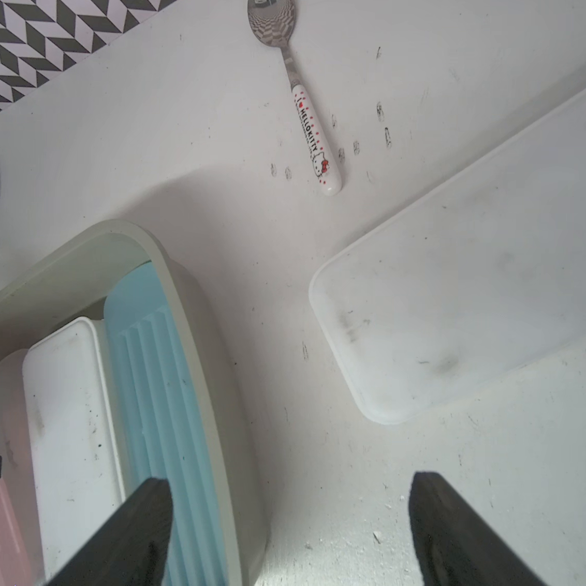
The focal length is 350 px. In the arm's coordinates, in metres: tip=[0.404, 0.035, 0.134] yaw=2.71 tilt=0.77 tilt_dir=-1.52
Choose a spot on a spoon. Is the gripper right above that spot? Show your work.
Spoon: pixel (272, 13)
Spot straight below the gripper: (358, 419)
Offset right in the image ≈ -0.048 m
Offset up in the image ≈ 0.273 m
Image right, in the arm's axes = (cos(yaw), sin(yaw)) = (cos(2.71), sin(2.71)) = (-0.908, 0.418)
Image up, in the arm's axes = (-sin(yaw), cos(yaw)) = (-0.418, -0.908)
Move = offset right × image right + offset up × image up = -0.048 × (-0.908, 0.418) + 0.273 × (-0.418, -0.908) = (-0.071, -0.268) m
Goal = tip + move = (0.404, 0.035) + (-0.071, -0.268) = (0.333, -0.233) m
Distance to move = √((-0.071)² + (-0.268)²) = 0.277 m
Lined up (within 0.02 m)? 0.277 ≥ 0.02, so no
